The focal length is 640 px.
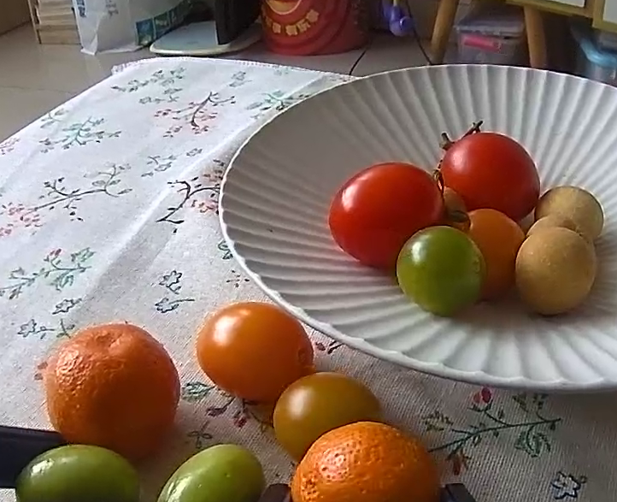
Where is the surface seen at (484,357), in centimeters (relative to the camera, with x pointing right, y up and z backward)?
(4.6, -2.8, -16.2)

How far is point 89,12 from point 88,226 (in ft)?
4.686

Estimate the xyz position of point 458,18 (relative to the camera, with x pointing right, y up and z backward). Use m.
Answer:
(0.283, 0.468, -1.179)

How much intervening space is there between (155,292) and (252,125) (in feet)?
0.448

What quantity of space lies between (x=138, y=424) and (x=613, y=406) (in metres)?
0.148

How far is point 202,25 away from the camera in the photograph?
1582 millimetres

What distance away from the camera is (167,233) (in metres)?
0.283

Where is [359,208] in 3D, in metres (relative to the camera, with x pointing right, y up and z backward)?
(0.016, 0.014, -0.209)

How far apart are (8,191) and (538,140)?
0.285 meters

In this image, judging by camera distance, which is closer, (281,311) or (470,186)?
(281,311)

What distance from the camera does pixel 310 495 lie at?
0.126 m

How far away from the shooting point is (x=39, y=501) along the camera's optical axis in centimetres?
14.2

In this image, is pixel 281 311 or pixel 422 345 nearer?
pixel 422 345

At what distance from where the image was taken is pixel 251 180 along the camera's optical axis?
0.242m

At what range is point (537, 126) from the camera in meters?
0.287

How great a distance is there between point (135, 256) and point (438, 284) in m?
0.144

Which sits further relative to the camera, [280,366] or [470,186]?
[470,186]

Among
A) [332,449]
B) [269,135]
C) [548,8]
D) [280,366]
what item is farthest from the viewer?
[548,8]

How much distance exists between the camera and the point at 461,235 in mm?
190

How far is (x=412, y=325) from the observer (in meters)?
0.183

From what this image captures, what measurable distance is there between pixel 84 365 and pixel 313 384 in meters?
0.067

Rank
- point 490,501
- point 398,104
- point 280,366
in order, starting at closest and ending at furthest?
point 490,501 → point 280,366 → point 398,104

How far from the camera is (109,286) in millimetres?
258
